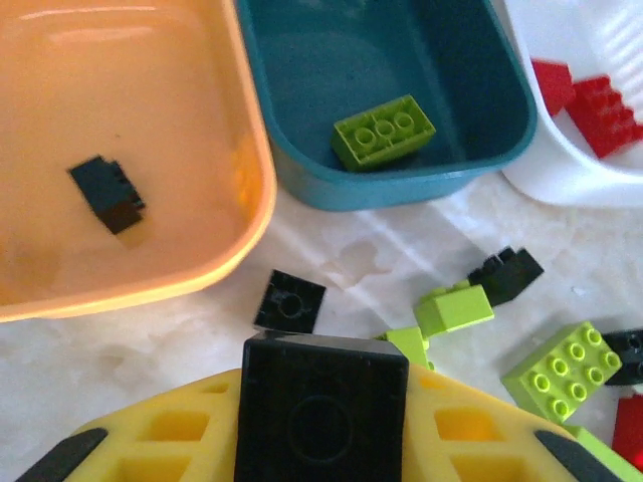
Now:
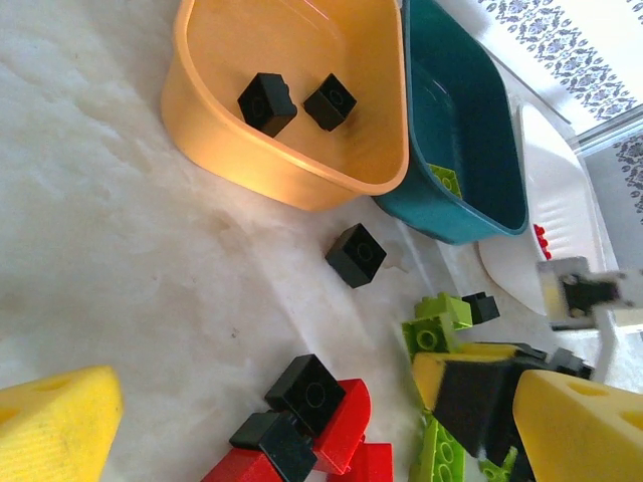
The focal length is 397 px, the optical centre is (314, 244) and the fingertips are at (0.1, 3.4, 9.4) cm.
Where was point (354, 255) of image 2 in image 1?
[273, 321]
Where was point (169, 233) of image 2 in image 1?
[55, 408]
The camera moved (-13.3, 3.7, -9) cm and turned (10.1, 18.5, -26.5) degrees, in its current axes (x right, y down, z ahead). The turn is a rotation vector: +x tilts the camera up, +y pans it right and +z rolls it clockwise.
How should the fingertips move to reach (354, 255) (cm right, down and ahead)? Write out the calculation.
Same point in image 1: (273, 321)
Lens distortion: small
Without the rotation = (273, 321) rotated by (-10.1, -18.5, 26.5) degrees = (78, 344)
Disparity in x = 78 - 354 = -276 px
Pixels from centre = 78 - 314 = -236 px
Depth = (focal length * move right - pixels from centre * move ahead) / disparity = (397 * (-13.3) - (-236) * (-9)) / (-276) = (-5280.1 - 2124) / (-276) = -7404.1 / (-276) = 26.8 cm
Right of the camera = (x - centre x) * depth / focal length = (354 - 314) * 26.8 / 397 = 2.7 cm
Down from the camera = (y - centre y) * depth / focal length = (255 - 244) * 26.8 / 397 = 0.7 cm
Offset = (right, down, depth) - fingertips = (2.7, 0.7, 26.8) - (0.1, 3.4, 9.4) = (2.6, -2.7, 17.4) cm
Would the fingertips close on that exact spot? no
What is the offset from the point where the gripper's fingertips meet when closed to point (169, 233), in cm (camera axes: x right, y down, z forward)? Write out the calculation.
Same point in image 1: (55, 408)
Lens distortion: small
Without the rotation = (55, 408) rotated by (-10.1, -18.5, 26.5) degrees = (-323, 337)
Disparity in x = -323 - 169 = -492 px
Pixels from centre = -323 - 314 = -637 px
Depth = (focal length * move right - pixels from centre * move ahead) / disparity = (397 * (-13.3) - (-637) * (-9)) / (-492) = (-5280.1 - 5733) / (-492) = -11013.1 / (-492) = 22.4 cm
Right of the camera = (x - centre x) * depth / focal length = (169 - 314) * 22.4 / 397 = -8.2 cm
Down from the camera = (y - centre y) * depth / focal length = (233 - 244) * 22.4 / 397 = -0.6 cm
Offset = (right, down, depth) - fingertips = (-8.2, -0.6, 22.4) - (0.1, 3.4, 9.4) = (-8.3, -4.0, 13.0) cm
Would the fingertips close on that exact spot? no
